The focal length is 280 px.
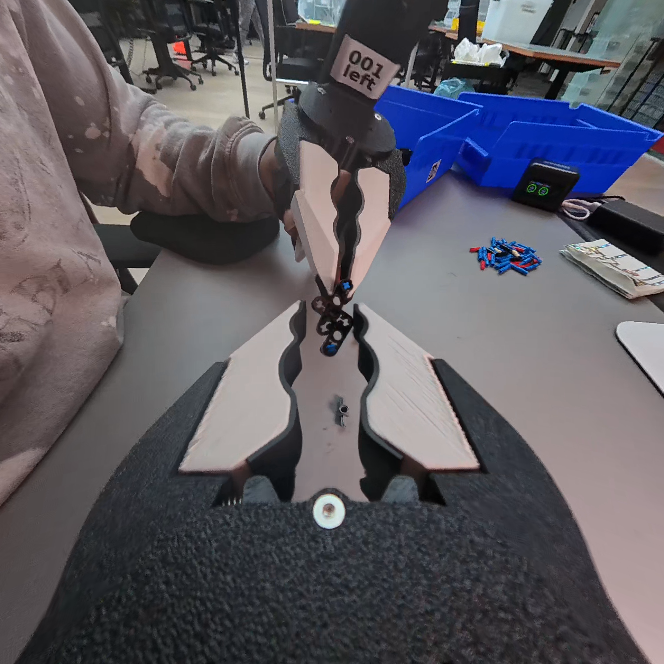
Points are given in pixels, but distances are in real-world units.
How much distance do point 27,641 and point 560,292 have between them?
1.619 feet

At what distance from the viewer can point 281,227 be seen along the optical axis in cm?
37.5

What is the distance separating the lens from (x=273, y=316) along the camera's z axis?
0.268 m

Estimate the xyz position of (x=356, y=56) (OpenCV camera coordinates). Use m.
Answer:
(0.016, -0.174, 0.176)

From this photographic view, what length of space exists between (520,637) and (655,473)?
10.55 inches

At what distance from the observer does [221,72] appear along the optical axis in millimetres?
4177

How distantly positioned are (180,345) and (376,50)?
0.250 meters

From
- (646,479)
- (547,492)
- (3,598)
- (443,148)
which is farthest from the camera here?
(443,148)

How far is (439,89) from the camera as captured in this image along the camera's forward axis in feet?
6.504

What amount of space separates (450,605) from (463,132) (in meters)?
0.618

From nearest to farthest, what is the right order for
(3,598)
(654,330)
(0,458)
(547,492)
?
(547,492)
(3,598)
(0,458)
(654,330)

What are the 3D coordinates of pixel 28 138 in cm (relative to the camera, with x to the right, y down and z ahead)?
(-20.5, -13.0, 18.8)

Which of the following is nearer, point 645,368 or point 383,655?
point 383,655

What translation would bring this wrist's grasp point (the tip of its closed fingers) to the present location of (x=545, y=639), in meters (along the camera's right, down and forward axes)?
(0.029, 0.057, -0.114)

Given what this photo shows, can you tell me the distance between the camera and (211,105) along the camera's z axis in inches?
123.35

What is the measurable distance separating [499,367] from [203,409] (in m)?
0.255

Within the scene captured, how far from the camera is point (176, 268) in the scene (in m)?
0.301

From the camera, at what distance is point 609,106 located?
12.986ft

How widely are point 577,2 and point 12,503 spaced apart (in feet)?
24.735

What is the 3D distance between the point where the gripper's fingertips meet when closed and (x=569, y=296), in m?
0.327

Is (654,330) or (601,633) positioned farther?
(654,330)

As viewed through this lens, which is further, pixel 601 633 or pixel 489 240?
pixel 489 240

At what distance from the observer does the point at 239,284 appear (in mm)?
293

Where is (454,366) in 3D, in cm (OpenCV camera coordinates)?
(10.9, 3.1, 24.7)

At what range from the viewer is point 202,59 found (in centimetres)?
400.2

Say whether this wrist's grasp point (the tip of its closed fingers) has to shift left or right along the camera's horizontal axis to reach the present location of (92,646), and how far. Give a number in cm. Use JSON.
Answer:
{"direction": "left", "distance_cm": 3.2}

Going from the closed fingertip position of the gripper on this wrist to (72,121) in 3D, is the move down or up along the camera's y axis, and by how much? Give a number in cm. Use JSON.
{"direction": "up", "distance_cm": 17.3}
